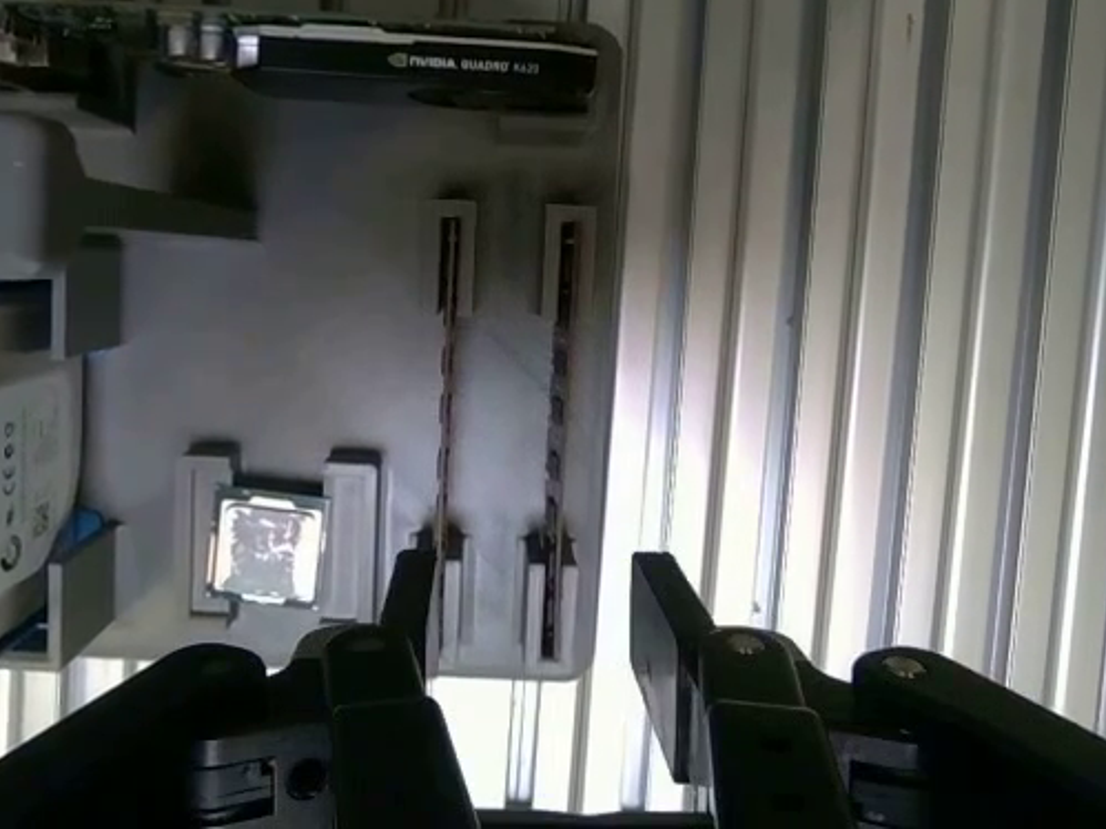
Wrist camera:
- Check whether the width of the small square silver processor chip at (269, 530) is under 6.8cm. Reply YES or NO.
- YES
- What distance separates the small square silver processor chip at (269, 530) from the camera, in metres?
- 0.279m, roughly.
